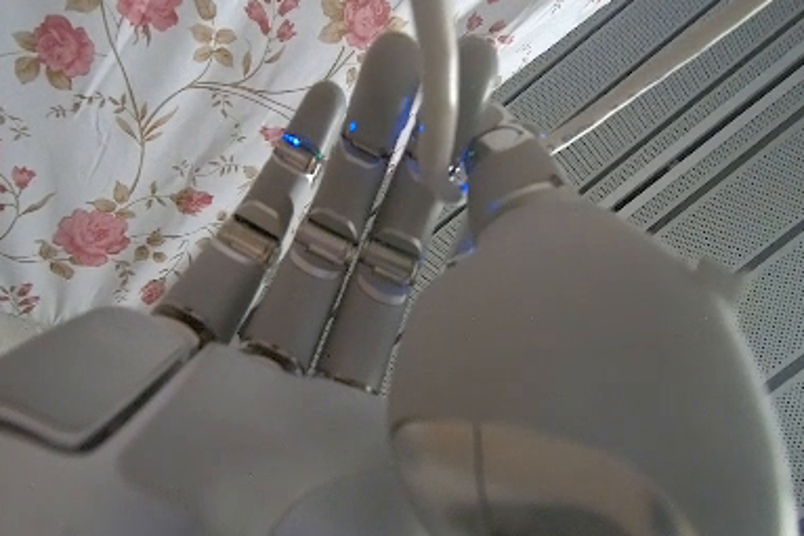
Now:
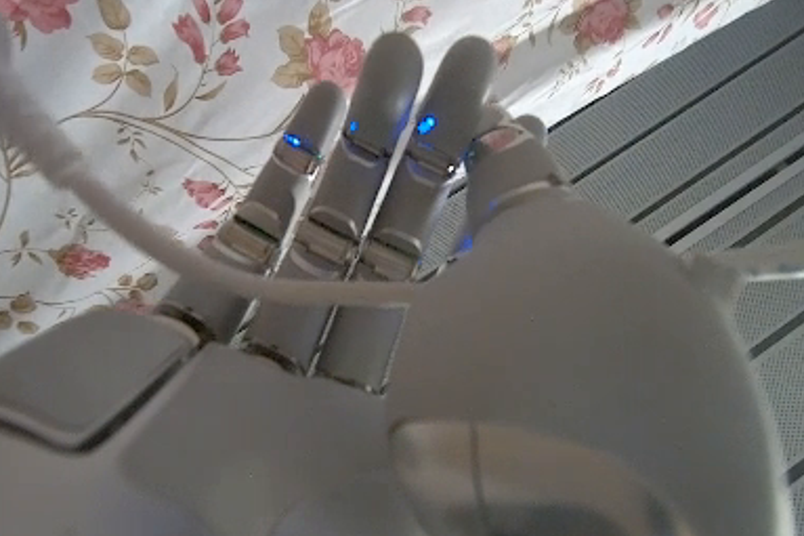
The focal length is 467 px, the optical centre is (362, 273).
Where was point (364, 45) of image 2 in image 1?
[385, 1]
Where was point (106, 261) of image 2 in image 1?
[209, 199]
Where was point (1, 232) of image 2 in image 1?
[138, 184]
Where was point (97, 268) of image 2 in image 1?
[204, 205]
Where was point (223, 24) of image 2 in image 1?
[280, 1]
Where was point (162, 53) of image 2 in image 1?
[238, 31]
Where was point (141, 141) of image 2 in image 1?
[229, 102]
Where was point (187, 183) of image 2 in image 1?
[263, 130]
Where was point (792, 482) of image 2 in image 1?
out of view
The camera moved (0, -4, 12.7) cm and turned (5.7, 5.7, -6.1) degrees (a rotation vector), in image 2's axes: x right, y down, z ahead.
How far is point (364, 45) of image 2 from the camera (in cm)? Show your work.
Same point in image 1: (385, 1)
Lens distortion: small, but non-square pixels can throw off triangulation
Depth: about 39.4 cm
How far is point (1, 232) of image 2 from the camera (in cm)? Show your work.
Same point in image 1: (138, 184)
Lens distortion: small
Corrected for the turn = (138, 184) rotated by (-5.7, -5.7, 6.1) degrees = (91, 201)
Shift in x = 91 - 1 = 90 px
Pixels from centre = 91 - 362 = -271 px
Depth = (focal length * move right - pixels from centre * move ahead) / shift = (467 * 0 - (-271) * 12.7) / 90 = (0 - (-3441.7)) / 90 = 3441.7 / 90 = 38.2 cm
